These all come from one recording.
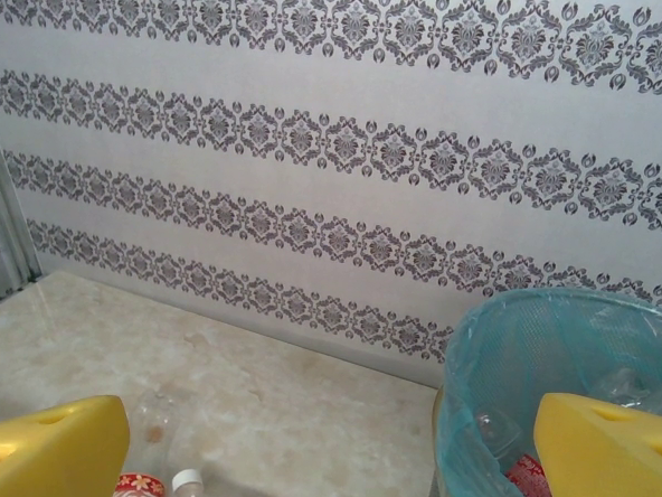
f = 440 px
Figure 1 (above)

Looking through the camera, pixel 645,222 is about 47.1 cm away.
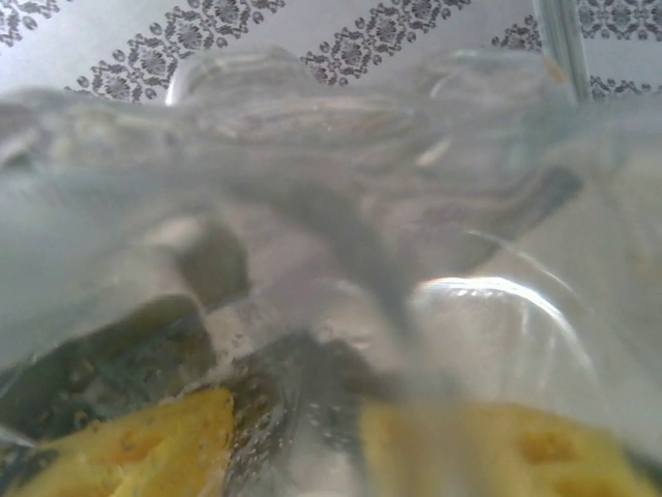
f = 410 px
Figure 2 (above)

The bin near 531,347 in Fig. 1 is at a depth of 40.4 cm.
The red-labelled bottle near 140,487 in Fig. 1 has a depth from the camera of 44.3 cm.
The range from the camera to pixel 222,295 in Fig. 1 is 73.6 cm.
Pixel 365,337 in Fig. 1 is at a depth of 67.7 cm.
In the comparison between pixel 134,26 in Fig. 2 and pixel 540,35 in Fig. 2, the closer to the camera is pixel 134,26 in Fig. 2.
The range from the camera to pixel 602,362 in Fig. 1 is 40.4 cm.
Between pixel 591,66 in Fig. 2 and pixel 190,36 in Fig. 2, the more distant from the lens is pixel 591,66 in Fig. 2.
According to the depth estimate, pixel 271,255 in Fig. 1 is 66.5 cm from the camera.
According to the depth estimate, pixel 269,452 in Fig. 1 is 55.0 cm from the camera.
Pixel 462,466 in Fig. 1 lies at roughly 26.3 cm from the camera.
